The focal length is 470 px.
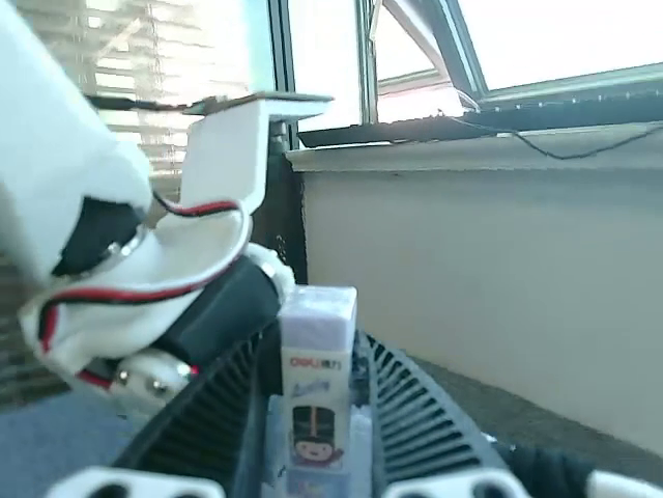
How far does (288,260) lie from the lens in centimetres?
74.2

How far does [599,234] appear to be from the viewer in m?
0.405

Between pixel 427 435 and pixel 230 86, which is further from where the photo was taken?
pixel 230 86

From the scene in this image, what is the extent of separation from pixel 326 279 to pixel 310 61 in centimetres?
34.2

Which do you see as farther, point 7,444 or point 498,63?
point 498,63

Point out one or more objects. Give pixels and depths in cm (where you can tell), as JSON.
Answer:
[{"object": "pale wall", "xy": [496, 281], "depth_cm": 49.5}, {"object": "window", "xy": [538, 43]}]

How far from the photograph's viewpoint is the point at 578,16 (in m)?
0.753

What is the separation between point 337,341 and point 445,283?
0.456 meters

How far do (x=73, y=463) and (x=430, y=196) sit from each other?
1.448 ft

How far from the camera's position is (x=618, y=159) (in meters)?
0.368

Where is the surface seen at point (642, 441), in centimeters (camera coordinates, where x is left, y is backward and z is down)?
(-25.6, -39.8, 16.4)

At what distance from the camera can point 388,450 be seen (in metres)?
0.084

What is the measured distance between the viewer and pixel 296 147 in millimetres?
700

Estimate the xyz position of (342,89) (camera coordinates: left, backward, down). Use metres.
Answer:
(0.002, -0.779, -0.266)

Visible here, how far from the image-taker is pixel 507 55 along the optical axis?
0.873 meters

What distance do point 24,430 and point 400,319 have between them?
1.433ft

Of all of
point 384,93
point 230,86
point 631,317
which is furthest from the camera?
point 384,93

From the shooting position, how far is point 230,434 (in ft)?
0.288
